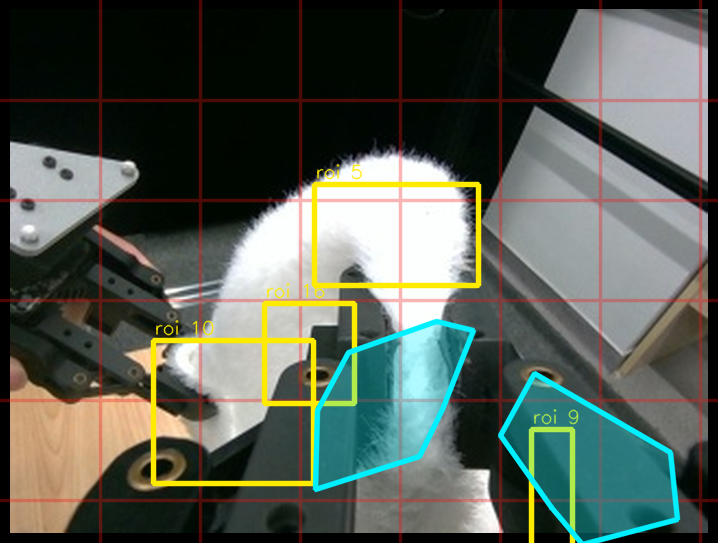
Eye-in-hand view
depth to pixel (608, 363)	1.47m
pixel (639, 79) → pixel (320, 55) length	0.84m
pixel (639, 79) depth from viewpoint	1.18m
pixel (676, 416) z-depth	1.37m
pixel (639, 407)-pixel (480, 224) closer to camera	pixel (639, 407)
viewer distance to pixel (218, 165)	1.43m
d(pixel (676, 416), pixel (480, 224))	0.88m
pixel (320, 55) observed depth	1.34m
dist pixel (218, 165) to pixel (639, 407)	1.44m
